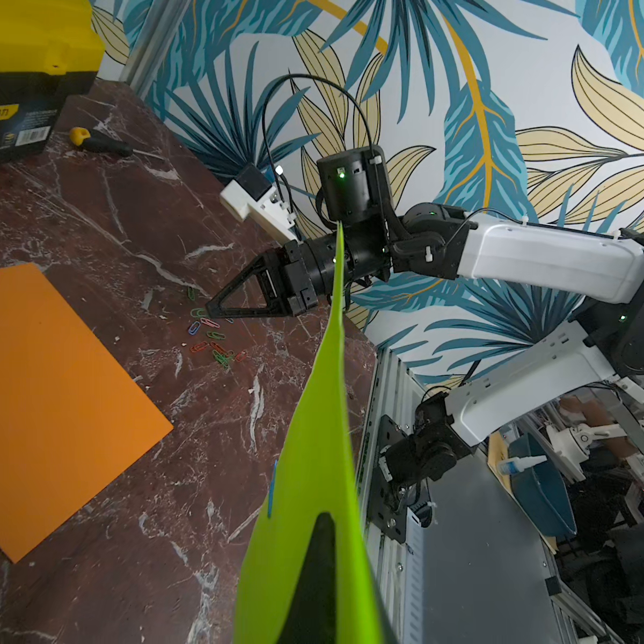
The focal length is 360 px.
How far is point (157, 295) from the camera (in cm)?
45.5
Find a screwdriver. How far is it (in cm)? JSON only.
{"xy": [94, 141], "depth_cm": 50.0}
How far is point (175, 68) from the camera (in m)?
0.698
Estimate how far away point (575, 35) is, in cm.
54.8
